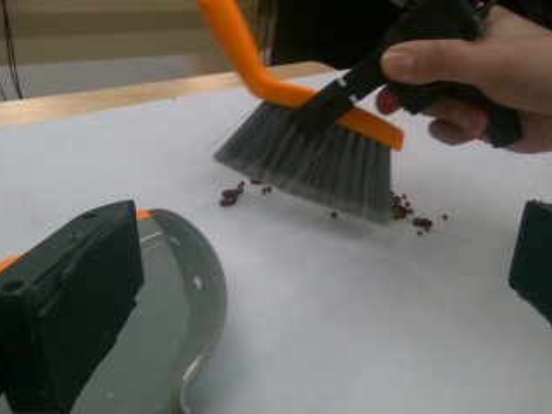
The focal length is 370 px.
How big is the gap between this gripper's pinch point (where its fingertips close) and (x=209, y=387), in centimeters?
12.4

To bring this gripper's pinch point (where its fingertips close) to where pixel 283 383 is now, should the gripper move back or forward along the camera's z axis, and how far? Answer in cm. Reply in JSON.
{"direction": "forward", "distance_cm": 8.4}

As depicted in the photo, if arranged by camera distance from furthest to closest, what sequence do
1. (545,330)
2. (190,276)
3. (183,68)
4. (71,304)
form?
(183,68), (545,330), (190,276), (71,304)

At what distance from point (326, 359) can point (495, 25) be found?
224mm

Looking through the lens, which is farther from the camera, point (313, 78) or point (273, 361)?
point (313, 78)

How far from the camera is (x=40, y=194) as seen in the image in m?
0.285

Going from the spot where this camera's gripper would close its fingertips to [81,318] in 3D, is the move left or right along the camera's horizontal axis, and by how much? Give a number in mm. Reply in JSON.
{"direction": "left", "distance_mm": 48}

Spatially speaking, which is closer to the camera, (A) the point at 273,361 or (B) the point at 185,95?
(A) the point at 273,361

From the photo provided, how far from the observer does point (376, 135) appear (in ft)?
0.860

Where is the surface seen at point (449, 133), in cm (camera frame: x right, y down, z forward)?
(12.4, -5.3, 26.3)

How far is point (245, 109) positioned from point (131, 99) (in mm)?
142

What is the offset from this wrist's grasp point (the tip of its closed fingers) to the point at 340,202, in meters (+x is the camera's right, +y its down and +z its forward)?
(0.033, -0.009, 0.155)

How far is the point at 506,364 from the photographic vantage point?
0.226 meters

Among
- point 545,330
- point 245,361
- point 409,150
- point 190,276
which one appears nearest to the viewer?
point 245,361

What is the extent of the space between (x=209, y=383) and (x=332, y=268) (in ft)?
0.387

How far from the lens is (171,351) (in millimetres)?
198

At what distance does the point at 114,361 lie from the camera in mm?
190

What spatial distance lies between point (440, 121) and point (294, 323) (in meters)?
0.175

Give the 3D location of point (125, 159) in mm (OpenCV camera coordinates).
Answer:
(-136, -43, 339)

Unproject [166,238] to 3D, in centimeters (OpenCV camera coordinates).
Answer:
(-7.4, 2.2, 25.6)

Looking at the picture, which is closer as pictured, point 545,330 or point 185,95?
point 545,330

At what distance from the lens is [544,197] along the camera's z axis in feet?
1.353

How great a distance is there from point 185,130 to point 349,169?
0.682ft

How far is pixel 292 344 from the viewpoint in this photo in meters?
0.216

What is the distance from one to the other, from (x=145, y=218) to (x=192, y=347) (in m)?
0.114

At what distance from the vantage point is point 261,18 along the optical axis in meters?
1.738

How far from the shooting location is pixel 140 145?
36.2 cm
